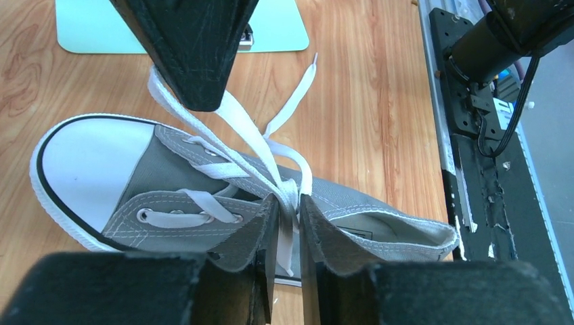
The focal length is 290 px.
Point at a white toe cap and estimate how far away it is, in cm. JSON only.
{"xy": [94, 149], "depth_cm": 16.3}
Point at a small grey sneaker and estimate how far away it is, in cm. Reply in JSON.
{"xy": [146, 187], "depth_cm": 16.3}
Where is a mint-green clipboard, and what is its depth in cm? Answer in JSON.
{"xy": [92, 30], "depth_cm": 23.8}
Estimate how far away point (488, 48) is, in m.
0.32
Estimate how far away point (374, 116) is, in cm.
29.9
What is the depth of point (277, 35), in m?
0.30
